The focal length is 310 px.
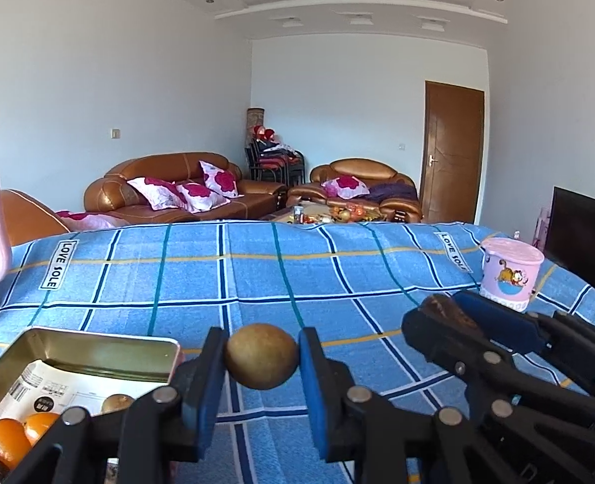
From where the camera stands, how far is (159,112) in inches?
106.68

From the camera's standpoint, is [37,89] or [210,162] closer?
[37,89]

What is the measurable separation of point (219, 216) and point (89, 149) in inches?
50.74

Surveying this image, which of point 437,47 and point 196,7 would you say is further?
point 437,47

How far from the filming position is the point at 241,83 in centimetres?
402.2

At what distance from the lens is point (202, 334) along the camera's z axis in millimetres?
275

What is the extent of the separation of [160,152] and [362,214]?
2.126 metres

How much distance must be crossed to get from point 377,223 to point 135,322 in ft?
1.293

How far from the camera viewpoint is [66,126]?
5.793 ft

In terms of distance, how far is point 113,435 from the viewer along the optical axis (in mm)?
58

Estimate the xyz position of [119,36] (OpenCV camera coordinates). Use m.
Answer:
(-1.556, -1.951, 1.986)

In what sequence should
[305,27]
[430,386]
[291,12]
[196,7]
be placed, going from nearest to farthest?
1. [430,386]
2. [196,7]
3. [291,12]
4. [305,27]

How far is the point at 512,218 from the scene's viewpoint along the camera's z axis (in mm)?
2946

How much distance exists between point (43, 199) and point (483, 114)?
16.555ft

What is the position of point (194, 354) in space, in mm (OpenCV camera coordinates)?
(-90, 99, 246)

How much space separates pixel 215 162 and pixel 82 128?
1.606m

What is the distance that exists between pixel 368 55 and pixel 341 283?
438.5 centimetres

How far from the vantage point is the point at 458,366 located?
0.320 ft

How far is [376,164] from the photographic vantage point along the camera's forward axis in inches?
147.96

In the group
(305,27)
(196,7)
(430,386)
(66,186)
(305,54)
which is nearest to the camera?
(430,386)

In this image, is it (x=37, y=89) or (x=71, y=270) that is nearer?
(x=71, y=270)

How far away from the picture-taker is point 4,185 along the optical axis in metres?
1.353

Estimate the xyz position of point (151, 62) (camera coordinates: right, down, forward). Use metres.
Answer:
(-1.408, -1.850, 2.445)
